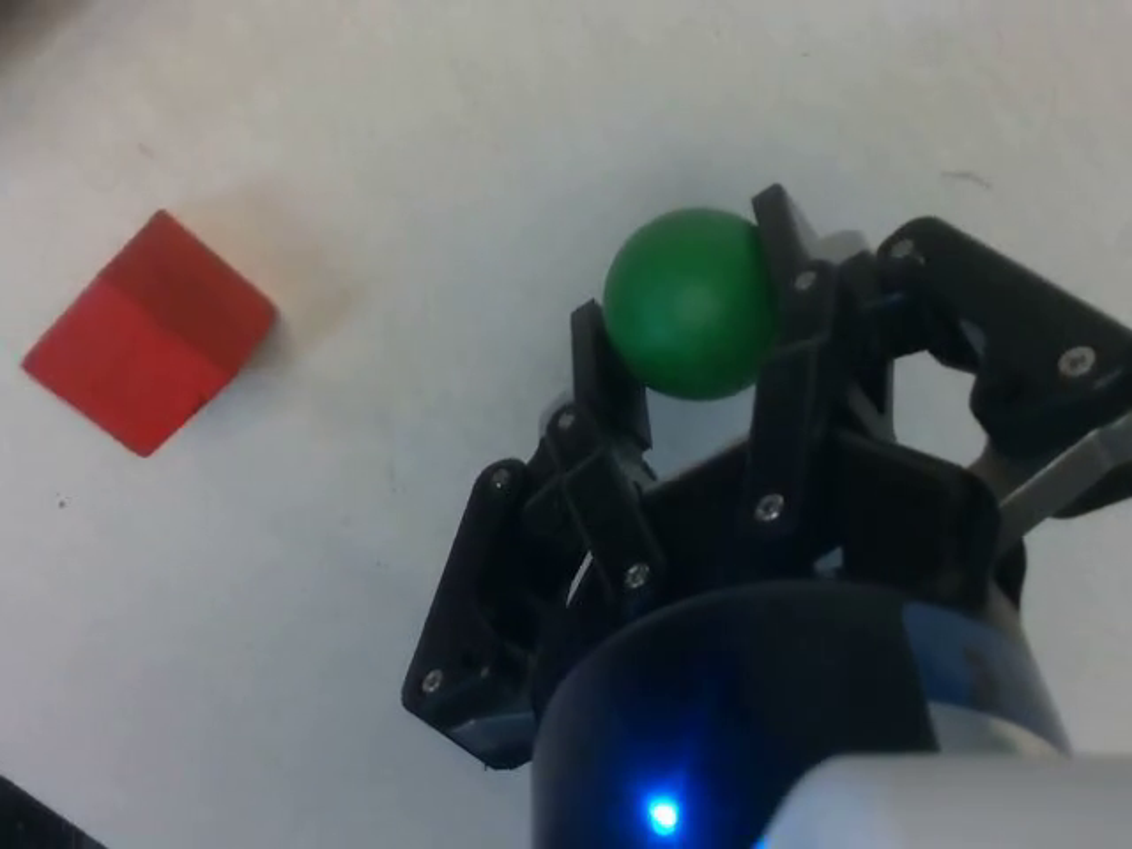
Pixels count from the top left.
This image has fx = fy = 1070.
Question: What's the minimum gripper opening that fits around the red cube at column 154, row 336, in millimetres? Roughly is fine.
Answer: 67 mm

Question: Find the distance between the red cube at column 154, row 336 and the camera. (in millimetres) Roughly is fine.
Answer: 328 mm

